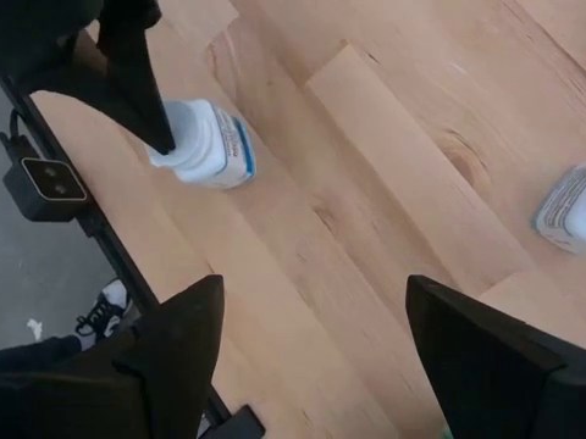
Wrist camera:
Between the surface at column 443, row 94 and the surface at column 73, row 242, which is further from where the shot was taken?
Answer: the surface at column 73, row 242
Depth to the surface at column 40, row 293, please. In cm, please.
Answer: 138.4 cm
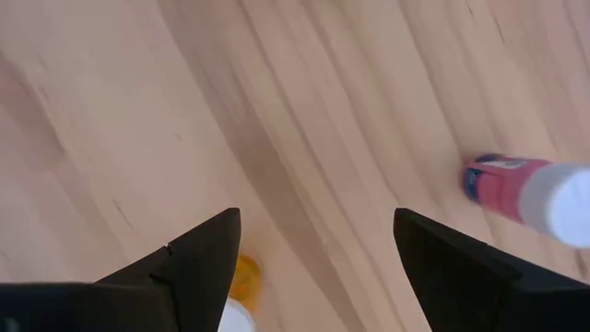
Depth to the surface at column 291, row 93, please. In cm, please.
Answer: 21.0 cm
